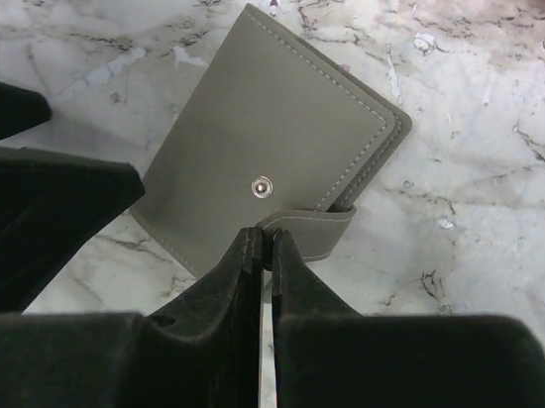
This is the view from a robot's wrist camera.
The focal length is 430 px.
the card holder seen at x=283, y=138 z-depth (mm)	167
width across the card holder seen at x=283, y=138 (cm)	8.6
